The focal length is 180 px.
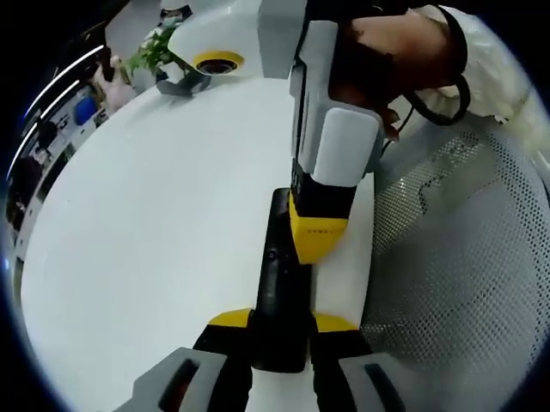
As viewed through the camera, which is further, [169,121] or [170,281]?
[169,121]

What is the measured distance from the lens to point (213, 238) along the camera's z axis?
0.519 ft

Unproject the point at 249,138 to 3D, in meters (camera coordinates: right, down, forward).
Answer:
(-0.048, -0.113, 0.237)

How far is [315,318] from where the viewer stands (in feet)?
0.314

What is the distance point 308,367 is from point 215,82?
675 millimetres

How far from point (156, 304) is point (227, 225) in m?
0.104

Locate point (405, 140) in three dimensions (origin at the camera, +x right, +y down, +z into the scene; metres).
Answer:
(0.144, -0.093, 0.165)

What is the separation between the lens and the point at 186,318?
0.390 ft

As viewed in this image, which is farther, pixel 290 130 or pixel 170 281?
pixel 290 130

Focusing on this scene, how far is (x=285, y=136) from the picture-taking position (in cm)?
23.8

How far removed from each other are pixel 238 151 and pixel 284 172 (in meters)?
0.073

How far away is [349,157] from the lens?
0.061 m

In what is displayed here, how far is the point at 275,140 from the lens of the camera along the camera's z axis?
23.4 centimetres

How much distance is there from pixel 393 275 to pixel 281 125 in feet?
0.819

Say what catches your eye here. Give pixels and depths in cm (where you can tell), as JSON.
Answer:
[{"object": "black remote control", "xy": [282, 292], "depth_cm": 12.2}, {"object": "mesh chair", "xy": [464, 257]}, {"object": "white worktop", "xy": [163, 223], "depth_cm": 16.5}]

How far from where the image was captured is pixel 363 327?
0.389 feet

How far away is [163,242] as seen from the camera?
154mm

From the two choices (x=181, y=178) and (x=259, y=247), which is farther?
(x=181, y=178)
